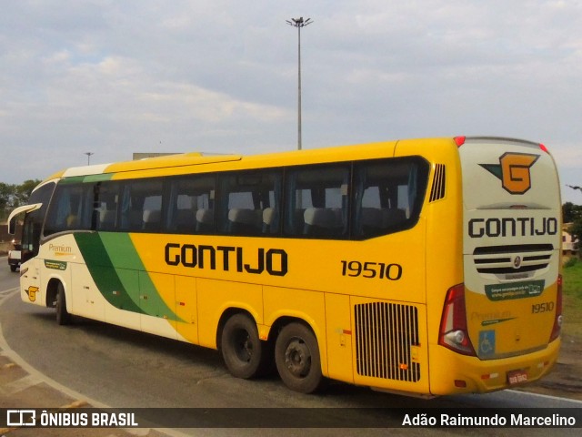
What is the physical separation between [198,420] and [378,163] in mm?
3541

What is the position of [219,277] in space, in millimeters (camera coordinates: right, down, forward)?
(-1047, 860, 10047)

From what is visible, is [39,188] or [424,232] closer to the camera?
[424,232]

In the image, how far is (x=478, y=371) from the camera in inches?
278

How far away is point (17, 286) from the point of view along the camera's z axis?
76.8 ft

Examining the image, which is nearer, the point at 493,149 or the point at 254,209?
the point at 493,149

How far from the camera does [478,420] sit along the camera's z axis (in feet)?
25.6

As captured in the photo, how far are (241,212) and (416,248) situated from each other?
128 inches

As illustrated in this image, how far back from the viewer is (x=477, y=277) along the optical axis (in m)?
7.12

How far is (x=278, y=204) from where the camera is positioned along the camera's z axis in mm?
9109

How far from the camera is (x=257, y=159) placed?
962cm

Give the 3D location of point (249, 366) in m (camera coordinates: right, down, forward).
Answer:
(-0.58, 2.07, 9.62)

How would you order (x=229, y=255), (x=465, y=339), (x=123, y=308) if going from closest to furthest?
(x=465, y=339), (x=229, y=255), (x=123, y=308)

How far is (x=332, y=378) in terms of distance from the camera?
325 inches

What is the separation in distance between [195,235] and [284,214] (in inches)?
81.0

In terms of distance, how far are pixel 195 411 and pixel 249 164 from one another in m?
3.50

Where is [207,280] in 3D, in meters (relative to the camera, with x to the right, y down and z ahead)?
(-1.25, 0.93, 10.27)

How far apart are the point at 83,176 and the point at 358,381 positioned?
325 inches

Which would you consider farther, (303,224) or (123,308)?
(123,308)

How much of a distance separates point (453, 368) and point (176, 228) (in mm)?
5448

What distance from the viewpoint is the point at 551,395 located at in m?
8.97

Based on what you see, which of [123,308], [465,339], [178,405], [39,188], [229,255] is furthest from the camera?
[39,188]

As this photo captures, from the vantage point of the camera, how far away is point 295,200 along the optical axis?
888 centimetres
